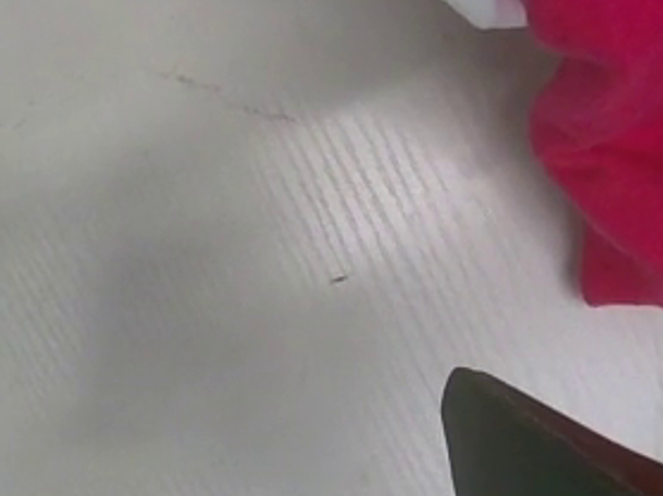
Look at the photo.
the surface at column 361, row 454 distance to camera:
11.0 inches
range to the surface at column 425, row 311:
11.0 inches
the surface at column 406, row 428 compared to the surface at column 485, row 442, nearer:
The surface at column 485, row 442
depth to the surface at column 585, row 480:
4.1 inches
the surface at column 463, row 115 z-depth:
11.1 inches
